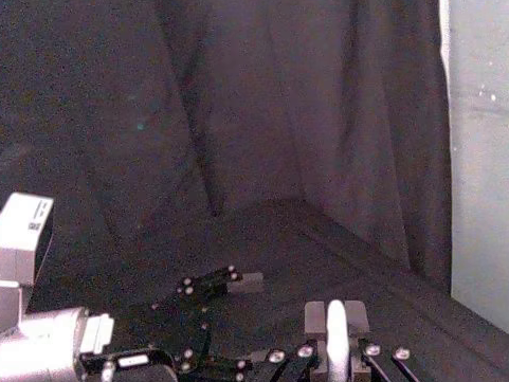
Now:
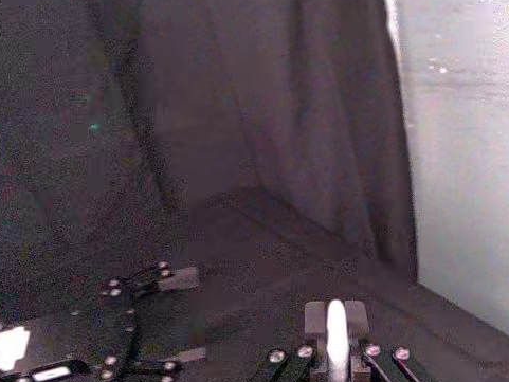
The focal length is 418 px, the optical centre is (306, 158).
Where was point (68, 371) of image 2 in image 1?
[147, 360]
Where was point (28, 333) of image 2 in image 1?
[112, 321]
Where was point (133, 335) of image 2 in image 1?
[207, 333]
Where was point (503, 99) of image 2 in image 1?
out of view
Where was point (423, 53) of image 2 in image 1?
[473, 79]
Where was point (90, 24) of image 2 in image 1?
[160, 32]
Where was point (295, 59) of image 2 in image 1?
[347, 76]
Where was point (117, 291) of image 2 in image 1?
[191, 289]
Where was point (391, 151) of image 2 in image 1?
[433, 172]
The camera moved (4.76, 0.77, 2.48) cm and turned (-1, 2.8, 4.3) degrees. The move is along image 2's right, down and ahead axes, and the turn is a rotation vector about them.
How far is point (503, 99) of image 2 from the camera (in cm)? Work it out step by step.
In image 1: out of view, so can't triangulate
Depth by eye ≈ 65.2 cm
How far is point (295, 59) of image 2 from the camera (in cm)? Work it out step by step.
In image 1: (347, 76)
Lens distortion: small
With the camera's turn undone = (347, 76) rotated by (1, -2.8, -4.3) degrees = (320, 67)
Shift in x = 320 - 295 = 25 px
Pixels from centre = 320 - 306 = 14 px
Depth = (focal length * move right - pixels from centre * move ahead) / shift = (418 * 4.76 - 14 * 2.48) / 25 = (1989.68 - 34.72) / 25 = 1954.96 / 25 = 78.2 cm
